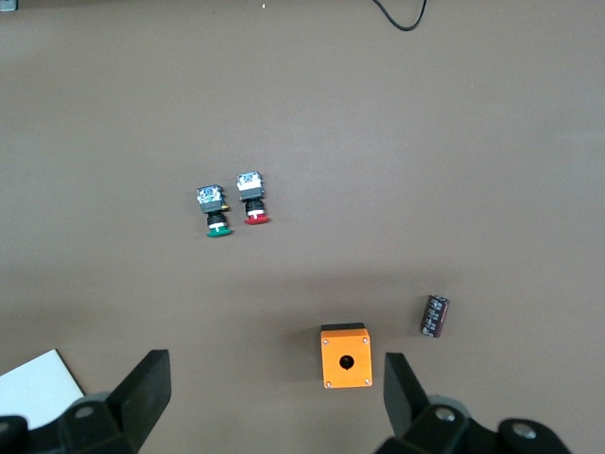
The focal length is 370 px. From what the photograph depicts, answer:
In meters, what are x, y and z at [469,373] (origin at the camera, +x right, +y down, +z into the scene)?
(0.272, 0.239, 0.601)

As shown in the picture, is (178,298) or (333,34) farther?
(178,298)

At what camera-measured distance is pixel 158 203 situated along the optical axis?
1.972 ft

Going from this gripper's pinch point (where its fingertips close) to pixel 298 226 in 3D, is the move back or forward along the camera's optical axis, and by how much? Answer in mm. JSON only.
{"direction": "forward", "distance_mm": 431}

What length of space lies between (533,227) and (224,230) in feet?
1.616

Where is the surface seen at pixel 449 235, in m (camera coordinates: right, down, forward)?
(0.233, 0.011, 0.587)

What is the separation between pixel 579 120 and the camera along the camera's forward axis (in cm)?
56.8

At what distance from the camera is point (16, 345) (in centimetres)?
62.6

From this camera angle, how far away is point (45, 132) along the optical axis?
0.600 m

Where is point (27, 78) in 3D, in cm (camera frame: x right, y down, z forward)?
(-45.5, -24.5, 59.5)

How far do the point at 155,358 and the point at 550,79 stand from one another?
67.5 centimetres

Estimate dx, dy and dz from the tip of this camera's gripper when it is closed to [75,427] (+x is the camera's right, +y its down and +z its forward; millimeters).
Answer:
(-52, -5, -64)

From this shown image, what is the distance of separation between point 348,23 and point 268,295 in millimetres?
453

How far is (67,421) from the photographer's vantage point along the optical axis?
102 mm

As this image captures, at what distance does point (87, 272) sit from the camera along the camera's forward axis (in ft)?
2.012

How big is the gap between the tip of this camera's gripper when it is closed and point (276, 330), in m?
0.459

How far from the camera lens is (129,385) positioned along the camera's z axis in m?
0.121

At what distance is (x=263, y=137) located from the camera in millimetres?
588

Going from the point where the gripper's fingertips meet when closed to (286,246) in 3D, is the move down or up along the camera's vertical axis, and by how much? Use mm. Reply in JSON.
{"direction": "up", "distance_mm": 31}

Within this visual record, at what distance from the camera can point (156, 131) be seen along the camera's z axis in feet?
1.946

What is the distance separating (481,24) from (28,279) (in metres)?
0.851

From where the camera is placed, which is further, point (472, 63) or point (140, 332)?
point (140, 332)

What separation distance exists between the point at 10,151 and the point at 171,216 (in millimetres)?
291

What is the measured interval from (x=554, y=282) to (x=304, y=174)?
1.442ft
